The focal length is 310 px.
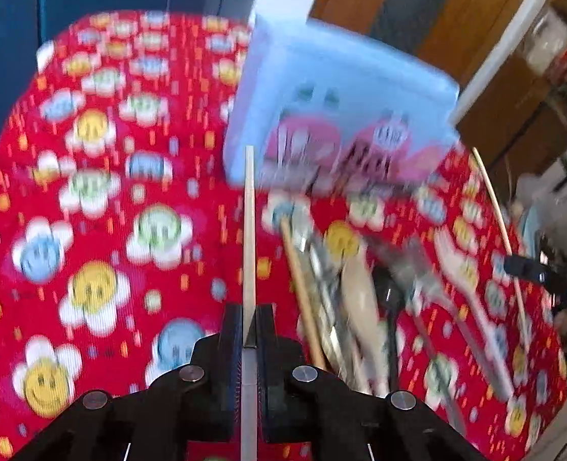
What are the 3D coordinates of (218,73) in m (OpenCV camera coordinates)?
(-0.064, -0.163, 0.291)

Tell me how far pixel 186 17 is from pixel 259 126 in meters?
0.322

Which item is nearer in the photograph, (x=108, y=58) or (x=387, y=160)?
(x=387, y=160)

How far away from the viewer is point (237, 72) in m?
0.304

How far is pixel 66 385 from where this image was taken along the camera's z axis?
0.365 ft

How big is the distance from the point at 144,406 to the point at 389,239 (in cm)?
21.2

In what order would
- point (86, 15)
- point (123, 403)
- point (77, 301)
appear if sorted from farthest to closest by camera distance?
point (86, 15) > point (77, 301) > point (123, 403)

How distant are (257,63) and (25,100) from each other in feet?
0.675

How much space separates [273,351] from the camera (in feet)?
0.296

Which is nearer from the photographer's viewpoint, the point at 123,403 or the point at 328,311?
the point at 123,403

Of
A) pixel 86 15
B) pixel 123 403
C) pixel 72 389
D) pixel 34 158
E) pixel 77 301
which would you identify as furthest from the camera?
pixel 86 15

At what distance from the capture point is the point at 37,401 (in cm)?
9.9

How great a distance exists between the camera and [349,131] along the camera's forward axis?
0.651 ft

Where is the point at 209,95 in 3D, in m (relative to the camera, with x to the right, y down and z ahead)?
(-0.066, -0.125, 0.265)

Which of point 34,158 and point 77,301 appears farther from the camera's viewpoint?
point 34,158

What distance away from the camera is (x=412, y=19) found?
114.2cm

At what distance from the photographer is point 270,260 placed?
0.626 ft

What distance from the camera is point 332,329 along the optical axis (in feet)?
0.569

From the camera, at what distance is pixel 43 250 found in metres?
0.141

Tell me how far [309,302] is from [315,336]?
21 millimetres

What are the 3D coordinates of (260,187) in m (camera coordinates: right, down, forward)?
(-0.016, -0.031, 0.223)

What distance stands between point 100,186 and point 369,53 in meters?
0.218

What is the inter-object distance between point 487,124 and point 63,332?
5.028 feet
